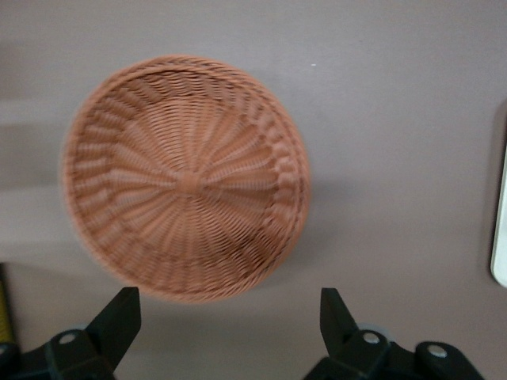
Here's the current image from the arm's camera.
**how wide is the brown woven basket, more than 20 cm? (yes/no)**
Yes

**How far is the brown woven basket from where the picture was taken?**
Close to 39.9 cm.

